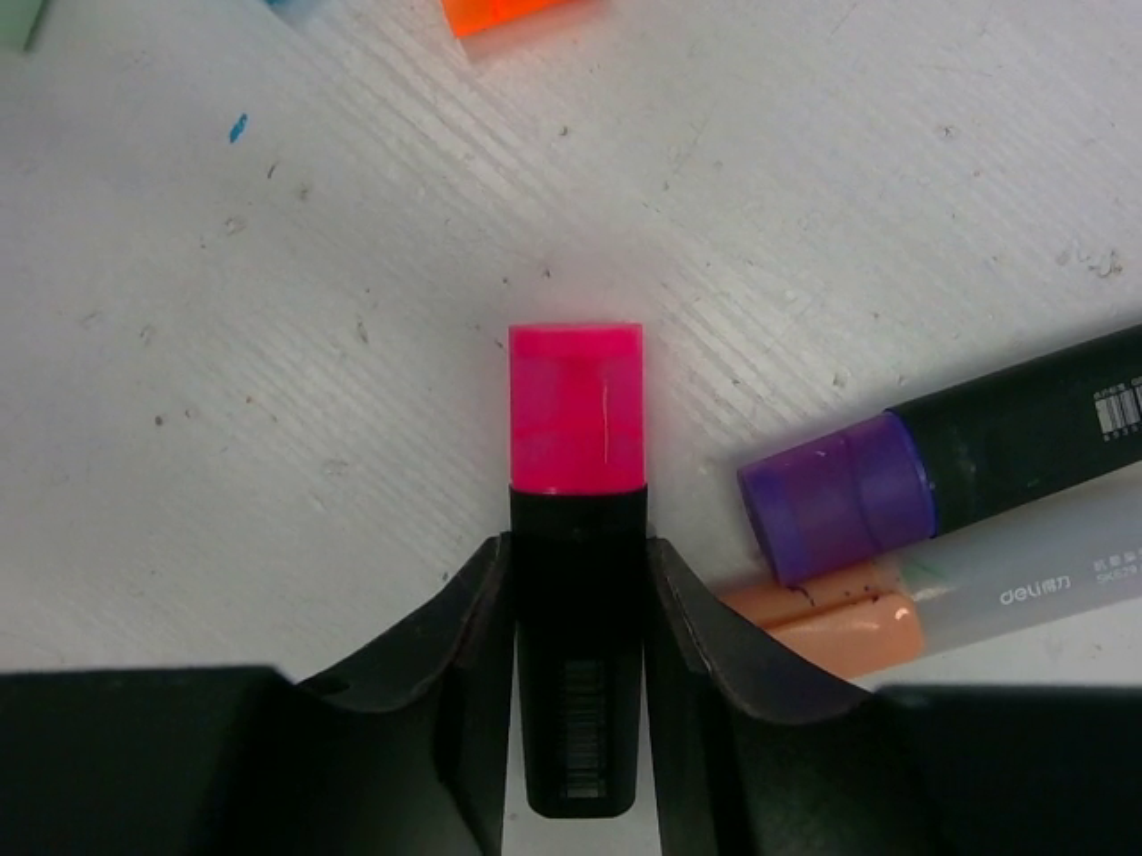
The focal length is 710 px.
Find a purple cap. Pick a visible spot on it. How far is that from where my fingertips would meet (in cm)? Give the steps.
Where the fingertips would meet: at (578, 523), depth ≈ 14.9 cm
Purple cap: at (839, 500), depth ≈ 13.4 cm
Forward = object depth - fingertip depth = 13.4 - 14.9 = -1.5 cm
Right of the fingertips ≈ 5.0 cm
Down from the fingertips ≈ -0.6 cm
Total distance = sqrt(forward^2 + right^2 + down^2) = sqrt((-1.5)^2 + 5.0^2 + (-0.6)^2) = 5.3 cm
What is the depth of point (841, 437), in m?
0.137
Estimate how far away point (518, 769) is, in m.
0.161
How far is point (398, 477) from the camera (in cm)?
15.1
